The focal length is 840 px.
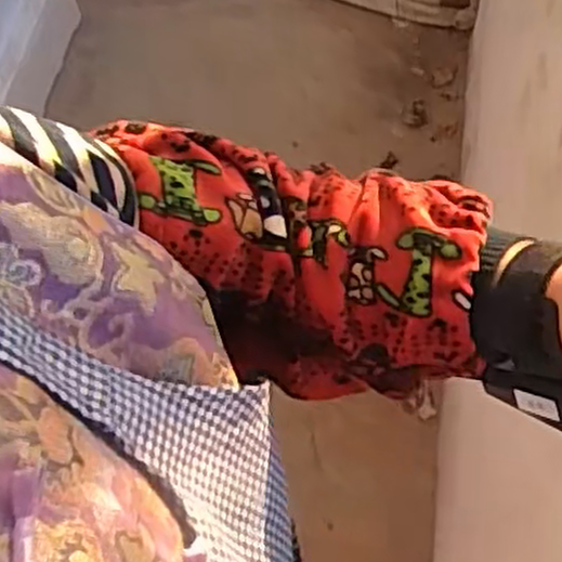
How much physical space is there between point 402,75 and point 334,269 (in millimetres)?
1396

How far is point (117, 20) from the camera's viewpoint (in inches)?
68.76

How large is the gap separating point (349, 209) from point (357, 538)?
1.093m

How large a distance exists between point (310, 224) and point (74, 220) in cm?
14.1

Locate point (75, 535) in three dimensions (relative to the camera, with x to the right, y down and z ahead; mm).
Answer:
(-60, 75, 260)

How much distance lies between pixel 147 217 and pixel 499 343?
6.84 inches

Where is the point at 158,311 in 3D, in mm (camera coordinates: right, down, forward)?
(-48, 12, 340)

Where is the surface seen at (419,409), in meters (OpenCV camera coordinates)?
(0.249, 0.230, 1.510)

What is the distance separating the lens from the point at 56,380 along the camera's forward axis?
29.4 centimetres

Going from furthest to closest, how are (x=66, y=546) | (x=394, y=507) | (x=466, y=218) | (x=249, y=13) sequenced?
(x=249, y=13)
(x=394, y=507)
(x=466, y=218)
(x=66, y=546)

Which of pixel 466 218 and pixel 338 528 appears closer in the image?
pixel 466 218

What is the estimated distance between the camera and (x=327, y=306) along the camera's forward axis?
0.418 metres

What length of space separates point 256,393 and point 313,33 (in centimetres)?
156.2

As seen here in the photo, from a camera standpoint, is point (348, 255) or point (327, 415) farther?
point (327, 415)

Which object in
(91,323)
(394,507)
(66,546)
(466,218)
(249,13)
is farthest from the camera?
(249,13)

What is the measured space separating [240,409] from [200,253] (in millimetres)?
75

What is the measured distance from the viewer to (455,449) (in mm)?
1423

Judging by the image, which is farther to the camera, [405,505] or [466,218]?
[405,505]

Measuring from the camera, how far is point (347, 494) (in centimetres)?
141.6

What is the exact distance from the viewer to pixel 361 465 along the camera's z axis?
1.430 m

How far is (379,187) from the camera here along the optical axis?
1.396 feet

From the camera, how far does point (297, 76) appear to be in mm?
1835

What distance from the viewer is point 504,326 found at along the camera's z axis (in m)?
0.384
